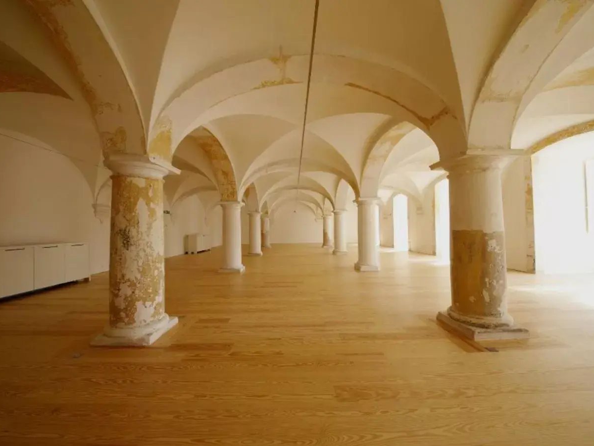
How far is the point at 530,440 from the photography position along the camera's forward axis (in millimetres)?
1696

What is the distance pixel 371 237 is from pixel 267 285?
3661 millimetres

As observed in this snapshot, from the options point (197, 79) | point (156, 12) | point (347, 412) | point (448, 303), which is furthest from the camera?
point (448, 303)

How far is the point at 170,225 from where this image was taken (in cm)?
1339

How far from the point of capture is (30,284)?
5.71 m

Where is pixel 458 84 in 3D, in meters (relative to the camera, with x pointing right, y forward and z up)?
(1.86, 3.19, 1.59)

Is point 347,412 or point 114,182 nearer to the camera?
point 347,412

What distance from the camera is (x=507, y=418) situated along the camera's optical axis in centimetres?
189

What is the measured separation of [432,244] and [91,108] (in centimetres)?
1409

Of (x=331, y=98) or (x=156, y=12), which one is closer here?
(x=156, y=12)

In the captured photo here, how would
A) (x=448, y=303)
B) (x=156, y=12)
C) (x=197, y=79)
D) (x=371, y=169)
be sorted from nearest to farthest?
(x=156, y=12) → (x=197, y=79) → (x=448, y=303) → (x=371, y=169)

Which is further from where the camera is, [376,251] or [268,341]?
[376,251]

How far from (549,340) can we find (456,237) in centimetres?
147

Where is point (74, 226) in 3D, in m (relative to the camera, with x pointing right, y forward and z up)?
(-6.21, 7.76, -0.09)

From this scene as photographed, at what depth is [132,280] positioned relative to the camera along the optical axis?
3.15 meters

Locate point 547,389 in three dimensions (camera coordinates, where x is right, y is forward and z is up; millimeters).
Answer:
(2017, 2212, -1336)

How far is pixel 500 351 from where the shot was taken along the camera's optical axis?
2.87m

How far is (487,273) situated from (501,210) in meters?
0.79

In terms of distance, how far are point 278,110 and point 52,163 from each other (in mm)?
5972

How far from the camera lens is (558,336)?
3.23 metres

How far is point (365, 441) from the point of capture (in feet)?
5.59

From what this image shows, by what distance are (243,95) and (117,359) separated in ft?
13.6

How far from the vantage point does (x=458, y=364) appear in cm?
261
